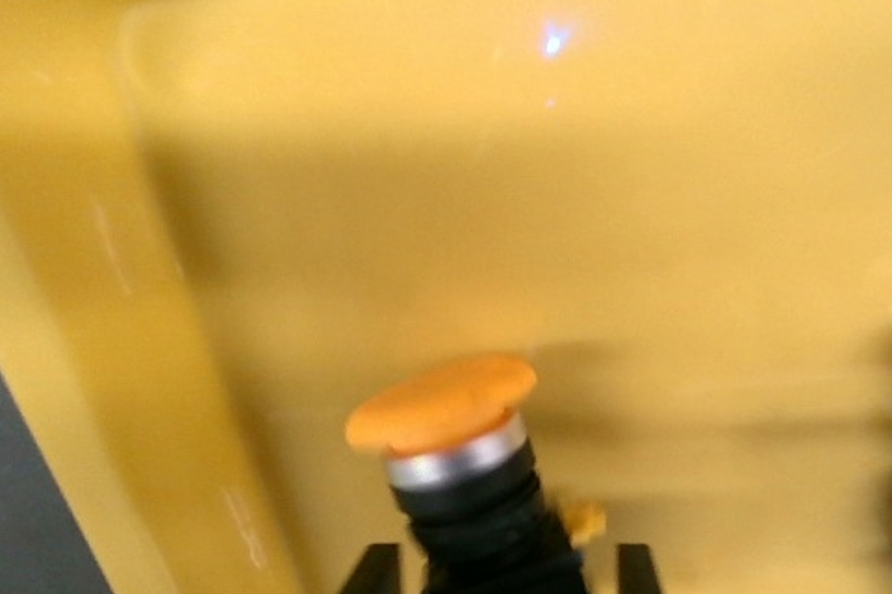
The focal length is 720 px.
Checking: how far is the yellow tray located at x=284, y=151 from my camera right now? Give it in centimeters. Seen from the camera, the yellow tray located at x=284, y=151 lies at a depth of 14.2cm.
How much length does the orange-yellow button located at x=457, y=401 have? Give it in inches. Lengthwise, the orange-yellow button located at x=457, y=401 comes in at around 1.6in.
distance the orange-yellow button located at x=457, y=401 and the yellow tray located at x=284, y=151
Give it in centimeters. Measured point to point, the orange-yellow button located at x=457, y=401 and the yellow tray located at x=284, y=151 are 6.0cm apart.
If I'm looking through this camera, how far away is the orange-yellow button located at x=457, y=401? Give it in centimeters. Measured from the camera, the orange-yellow button located at x=457, y=401 is 14.4cm away.
